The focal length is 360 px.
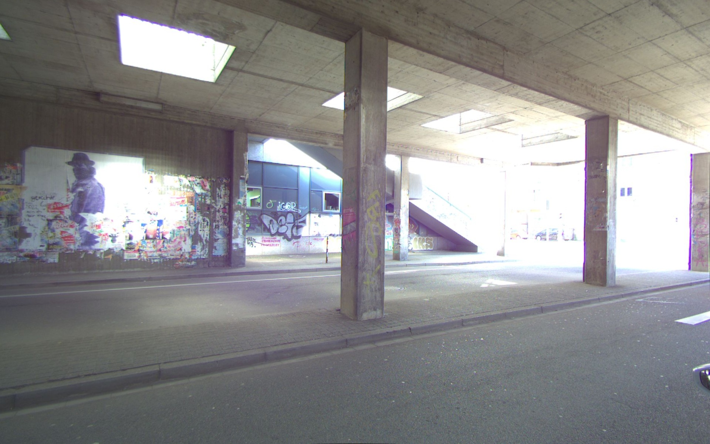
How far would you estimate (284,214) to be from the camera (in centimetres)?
1709

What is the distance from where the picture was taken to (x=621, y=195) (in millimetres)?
43138

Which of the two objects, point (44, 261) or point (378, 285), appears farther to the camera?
point (44, 261)

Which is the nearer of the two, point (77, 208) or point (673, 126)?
point (77, 208)

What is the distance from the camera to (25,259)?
31.6 ft

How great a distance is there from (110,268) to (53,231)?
1664mm

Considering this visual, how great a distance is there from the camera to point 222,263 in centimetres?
1224

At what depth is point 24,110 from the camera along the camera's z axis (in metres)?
9.60

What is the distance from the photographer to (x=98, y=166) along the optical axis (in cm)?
1046

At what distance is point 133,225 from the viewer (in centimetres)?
1092

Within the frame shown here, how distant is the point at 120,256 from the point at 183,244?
171cm

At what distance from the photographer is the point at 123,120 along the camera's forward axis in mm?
10782

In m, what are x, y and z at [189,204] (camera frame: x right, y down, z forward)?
(-5.40, -0.62, 11.72)

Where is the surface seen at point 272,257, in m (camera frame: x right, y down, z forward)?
(-3.47, 1.28, 14.87)

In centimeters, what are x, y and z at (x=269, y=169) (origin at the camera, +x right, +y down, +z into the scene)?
(-404, -242, 1659)

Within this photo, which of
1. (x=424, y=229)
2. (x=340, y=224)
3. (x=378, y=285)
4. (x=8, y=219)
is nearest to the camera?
(x=340, y=224)

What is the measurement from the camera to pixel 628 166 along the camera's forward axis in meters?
42.6

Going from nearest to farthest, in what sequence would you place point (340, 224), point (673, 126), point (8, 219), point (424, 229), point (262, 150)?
point (340, 224)
point (8, 219)
point (673, 126)
point (262, 150)
point (424, 229)

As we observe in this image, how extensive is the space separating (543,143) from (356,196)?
13.2m

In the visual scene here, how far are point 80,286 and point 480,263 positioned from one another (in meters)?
13.0

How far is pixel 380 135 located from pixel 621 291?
679 cm

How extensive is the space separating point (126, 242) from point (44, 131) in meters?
3.48

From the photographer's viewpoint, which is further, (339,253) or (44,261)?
(44,261)
